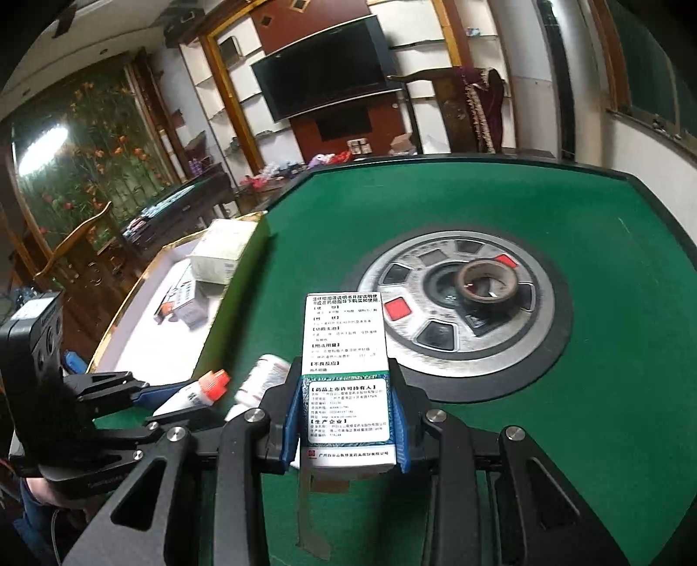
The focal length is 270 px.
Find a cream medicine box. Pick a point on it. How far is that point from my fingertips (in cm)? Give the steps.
Where the fingertips would meet: at (347, 368), depth ≈ 12.9 cm
Cream medicine box: at (347, 441), depth ≈ 8.5 cm
Ahead = object depth − fingertip depth = 8.5 − 12.9 = -4.4 cm
Right of the fingertips ≈ 0.0 cm
Down from the fingertips ≈ 1.5 cm
Total distance = √(ahead² + right² + down²) = √((-4.4)² + 0.0² + 1.5²) = 4.6 cm
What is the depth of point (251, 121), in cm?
233.4
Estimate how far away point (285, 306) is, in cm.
29.3
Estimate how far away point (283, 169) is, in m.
2.520
